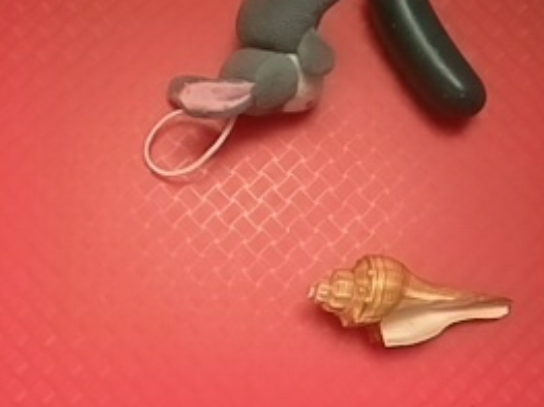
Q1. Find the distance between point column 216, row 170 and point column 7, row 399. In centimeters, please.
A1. 13.6 centimeters

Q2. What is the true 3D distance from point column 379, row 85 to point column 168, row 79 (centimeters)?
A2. 9.5 centimeters

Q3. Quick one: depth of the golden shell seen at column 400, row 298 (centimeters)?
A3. 28.4 centimeters

